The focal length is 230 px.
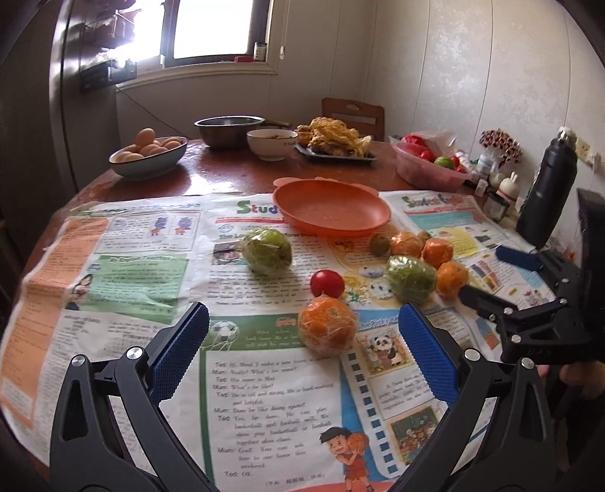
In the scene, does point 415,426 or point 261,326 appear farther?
point 261,326

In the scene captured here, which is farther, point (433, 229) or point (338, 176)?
point (338, 176)

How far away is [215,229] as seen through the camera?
0.27 meters

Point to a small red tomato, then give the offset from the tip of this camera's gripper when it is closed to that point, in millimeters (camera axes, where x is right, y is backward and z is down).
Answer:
[326,283], offset (20, -62, 0)

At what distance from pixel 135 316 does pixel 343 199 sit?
1.012 ft

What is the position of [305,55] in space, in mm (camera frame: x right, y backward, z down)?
(15, -1044, -1092)

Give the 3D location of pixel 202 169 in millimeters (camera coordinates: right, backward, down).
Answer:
(-204, -427, -146)

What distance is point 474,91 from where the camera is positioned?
2.140 feet

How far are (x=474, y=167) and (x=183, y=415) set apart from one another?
84.9 centimetres

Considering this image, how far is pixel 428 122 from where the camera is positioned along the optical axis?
95.2cm

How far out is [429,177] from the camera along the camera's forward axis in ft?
1.40

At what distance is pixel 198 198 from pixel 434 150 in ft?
1.94

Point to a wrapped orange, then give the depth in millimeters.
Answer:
(328, 326), 148 millimeters

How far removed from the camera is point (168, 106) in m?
0.94

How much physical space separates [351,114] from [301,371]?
135.4 centimetres

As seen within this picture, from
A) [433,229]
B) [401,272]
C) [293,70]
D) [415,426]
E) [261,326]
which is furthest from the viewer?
[293,70]

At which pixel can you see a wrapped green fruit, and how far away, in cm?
(267, 250), 19.9 cm

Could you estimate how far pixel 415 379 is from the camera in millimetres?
142

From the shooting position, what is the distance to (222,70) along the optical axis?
0.95 metres

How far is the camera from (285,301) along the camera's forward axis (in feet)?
0.65
